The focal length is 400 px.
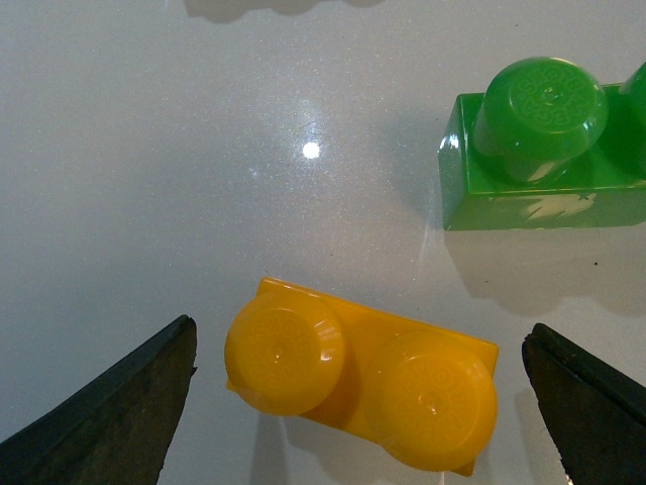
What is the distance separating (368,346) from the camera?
0.09m

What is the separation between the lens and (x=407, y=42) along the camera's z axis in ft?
0.55

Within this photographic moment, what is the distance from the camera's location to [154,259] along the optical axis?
0.525 ft

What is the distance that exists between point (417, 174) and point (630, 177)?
0.07 metres

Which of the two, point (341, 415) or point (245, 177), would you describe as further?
point (245, 177)

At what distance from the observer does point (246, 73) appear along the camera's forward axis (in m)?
0.18

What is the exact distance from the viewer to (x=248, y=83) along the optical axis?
6.86 inches

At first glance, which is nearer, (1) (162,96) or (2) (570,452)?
(2) (570,452)

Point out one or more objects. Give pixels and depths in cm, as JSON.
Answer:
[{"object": "yellow block", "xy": [348, 369], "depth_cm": 9.4}]

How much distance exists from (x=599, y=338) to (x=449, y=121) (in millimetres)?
87

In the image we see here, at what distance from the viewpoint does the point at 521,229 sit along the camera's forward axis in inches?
5.66

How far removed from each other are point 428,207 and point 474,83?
0.06 meters

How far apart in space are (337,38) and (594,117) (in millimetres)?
119

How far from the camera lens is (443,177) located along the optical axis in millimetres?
143

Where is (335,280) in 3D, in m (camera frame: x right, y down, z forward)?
(0.005, 0.012, 0.148)

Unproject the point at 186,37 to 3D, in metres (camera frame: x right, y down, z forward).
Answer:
(-0.063, -0.097, 0.184)

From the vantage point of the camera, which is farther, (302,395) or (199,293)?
(199,293)

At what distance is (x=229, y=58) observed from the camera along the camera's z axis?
0.18m
